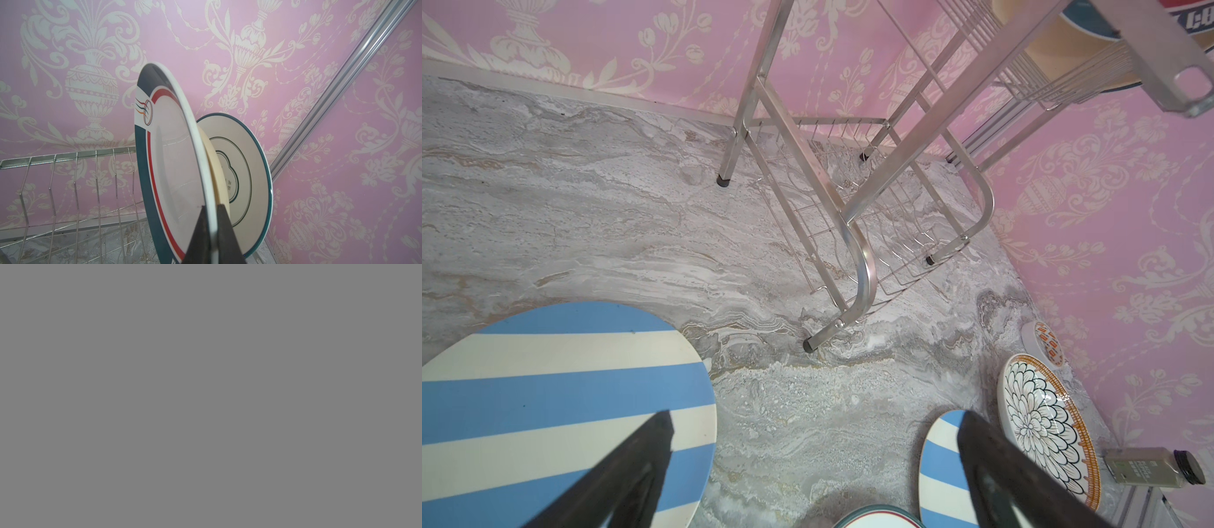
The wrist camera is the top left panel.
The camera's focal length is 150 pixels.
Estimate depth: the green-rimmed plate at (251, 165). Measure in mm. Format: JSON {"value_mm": 198}
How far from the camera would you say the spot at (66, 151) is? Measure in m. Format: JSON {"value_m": 0.322}
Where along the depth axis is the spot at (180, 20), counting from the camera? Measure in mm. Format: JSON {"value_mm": 260}
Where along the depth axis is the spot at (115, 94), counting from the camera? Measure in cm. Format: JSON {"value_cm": 29.2}
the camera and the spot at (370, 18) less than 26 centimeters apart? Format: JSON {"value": false}
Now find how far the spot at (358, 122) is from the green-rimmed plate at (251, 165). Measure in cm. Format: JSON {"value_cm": 42.2}
